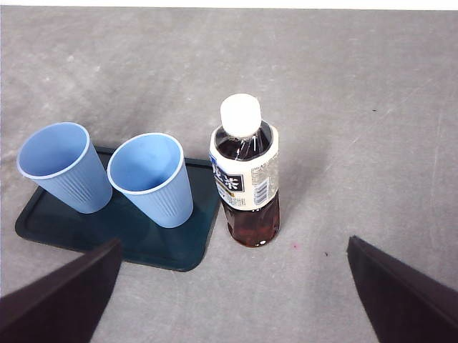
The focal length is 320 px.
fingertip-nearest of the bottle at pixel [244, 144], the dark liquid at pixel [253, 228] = The bottle
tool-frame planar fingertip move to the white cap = 0.2 inches to the right and 1.0 inches up
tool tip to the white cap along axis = 5.6 inches
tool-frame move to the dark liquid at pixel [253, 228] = 0.8 inches to the right, 4.5 inches down and 8.0 inches forward
